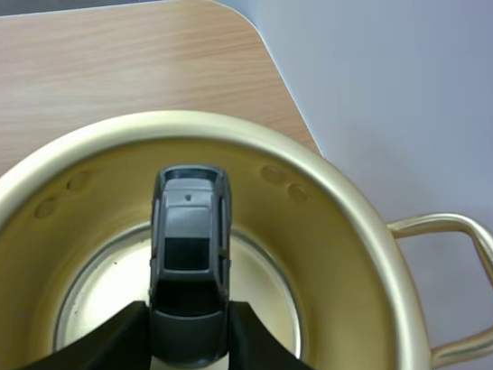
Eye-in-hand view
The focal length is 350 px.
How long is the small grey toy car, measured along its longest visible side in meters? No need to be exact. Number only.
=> 0.07
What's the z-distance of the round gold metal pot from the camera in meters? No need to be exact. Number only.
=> 0.14
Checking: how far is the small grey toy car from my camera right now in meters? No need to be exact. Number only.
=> 0.11
